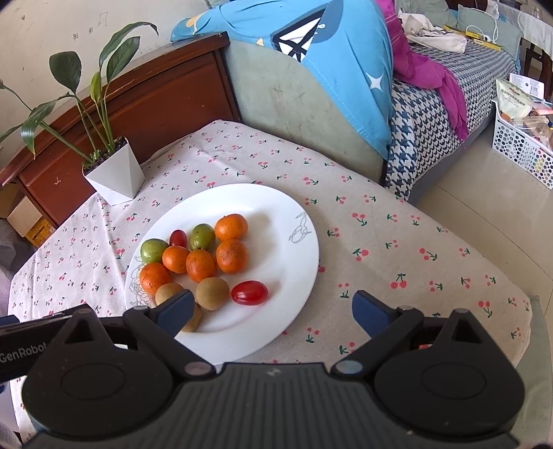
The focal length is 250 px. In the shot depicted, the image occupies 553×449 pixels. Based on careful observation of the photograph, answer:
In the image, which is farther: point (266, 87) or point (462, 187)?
point (462, 187)

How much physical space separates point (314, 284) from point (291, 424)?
0.180m

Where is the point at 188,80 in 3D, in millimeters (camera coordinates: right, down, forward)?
(-155, -279, 397)

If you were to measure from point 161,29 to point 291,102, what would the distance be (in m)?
0.602

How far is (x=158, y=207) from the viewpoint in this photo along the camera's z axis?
1.114 feet

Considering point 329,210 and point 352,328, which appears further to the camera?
point 329,210

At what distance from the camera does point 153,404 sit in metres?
0.041

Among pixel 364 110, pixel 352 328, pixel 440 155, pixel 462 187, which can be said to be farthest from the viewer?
pixel 462 187

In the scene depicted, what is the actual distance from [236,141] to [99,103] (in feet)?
0.759

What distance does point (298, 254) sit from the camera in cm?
22.5

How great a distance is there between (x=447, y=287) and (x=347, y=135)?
0.226m

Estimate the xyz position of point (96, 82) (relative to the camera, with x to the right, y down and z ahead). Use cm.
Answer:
(-24.0, -20.5, 24.6)

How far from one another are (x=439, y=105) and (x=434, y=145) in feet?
0.303

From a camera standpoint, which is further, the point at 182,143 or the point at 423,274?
the point at 182,143

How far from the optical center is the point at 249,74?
1.303 feet

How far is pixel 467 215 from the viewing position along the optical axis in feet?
1.946

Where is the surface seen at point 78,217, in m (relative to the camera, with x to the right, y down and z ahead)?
(-0.360, -0.029, 0.382)

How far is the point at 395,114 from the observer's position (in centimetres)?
31.5

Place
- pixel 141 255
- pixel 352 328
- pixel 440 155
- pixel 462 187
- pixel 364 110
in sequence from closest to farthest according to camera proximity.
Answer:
1. pixel 352 328
2. pixel 141 255
3. pixel 364 110
4. pixel 440 155
5. pixel 462 187

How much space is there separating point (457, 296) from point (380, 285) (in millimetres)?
75

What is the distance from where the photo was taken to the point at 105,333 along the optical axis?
63 millimetres

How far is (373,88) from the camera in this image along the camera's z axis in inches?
9.91

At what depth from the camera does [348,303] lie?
0.658ft
